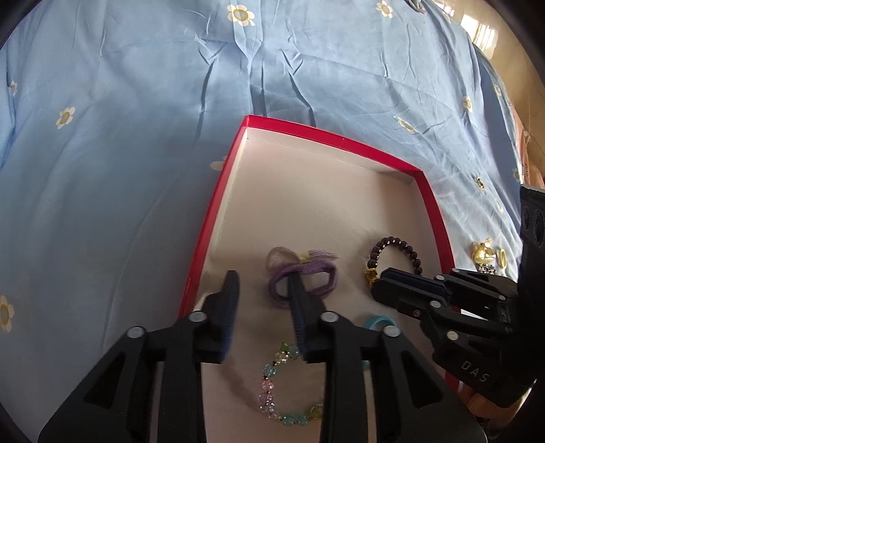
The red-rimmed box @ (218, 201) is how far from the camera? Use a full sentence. The z-distance from the camera to the red-rimmed box @ (218, 201) is 133 millimeters.
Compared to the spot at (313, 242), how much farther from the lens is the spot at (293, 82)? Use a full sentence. The difference in camera distance, the spot at (293, 82) minus the spot at (313, 242), is 115 millimeters.
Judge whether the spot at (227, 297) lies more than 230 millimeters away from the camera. no
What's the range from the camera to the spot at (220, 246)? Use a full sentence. The camera is separated from the spot at (220, 246) by 139 millimeters.
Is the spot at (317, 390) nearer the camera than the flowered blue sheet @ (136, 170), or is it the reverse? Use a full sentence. In the depth comparison of the spot at (317, 390) and the flowered blue sheet @ (136, 170), the closer one is the spot at (317, 390).
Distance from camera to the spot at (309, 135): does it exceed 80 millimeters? yes
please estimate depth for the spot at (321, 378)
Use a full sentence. The estimated depth of the spot at (321, 378) from the camera is 103 millimeters.
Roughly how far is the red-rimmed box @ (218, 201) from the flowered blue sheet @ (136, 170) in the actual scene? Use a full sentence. As the crow flies, the red-rimmed box @ (218, 201) to the flowered blue sheet @ (136, 170) is 110 millimeters.
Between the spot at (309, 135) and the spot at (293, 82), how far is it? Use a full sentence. A straight line from the spot at (293, 82) to the spot at (309, 135) would be 153 millimeters long.
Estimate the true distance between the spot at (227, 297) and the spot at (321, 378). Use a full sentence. The 3D distance between the spot at (227, 297) and the spot at (321, 378) comes to 83 millimeters.
